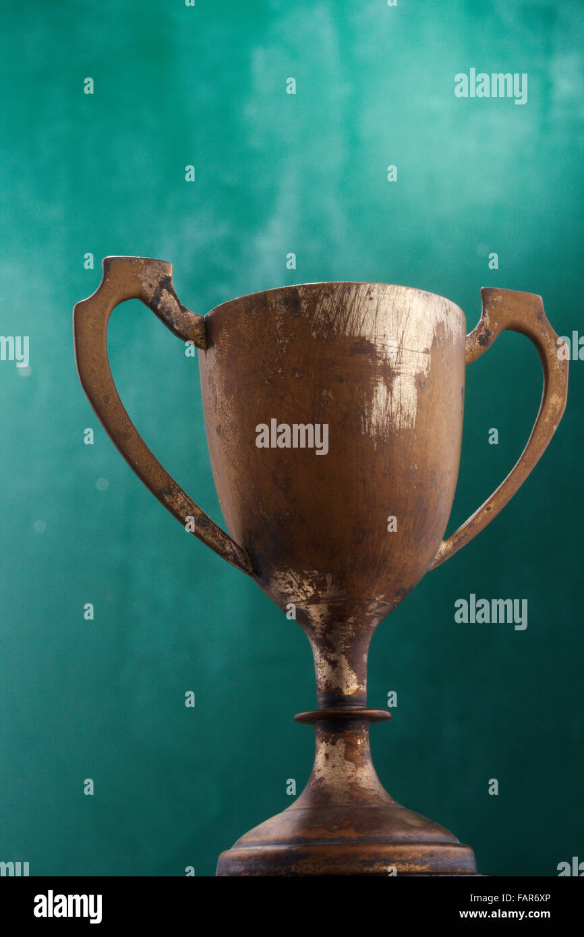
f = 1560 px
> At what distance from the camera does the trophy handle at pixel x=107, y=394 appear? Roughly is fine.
52 cm
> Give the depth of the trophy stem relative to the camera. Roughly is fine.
51 cm
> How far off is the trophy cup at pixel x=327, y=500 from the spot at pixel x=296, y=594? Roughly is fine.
4 cm
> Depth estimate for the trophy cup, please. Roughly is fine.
51 cm
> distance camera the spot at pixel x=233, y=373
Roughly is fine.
52 cm
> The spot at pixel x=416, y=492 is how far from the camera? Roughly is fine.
52 cm
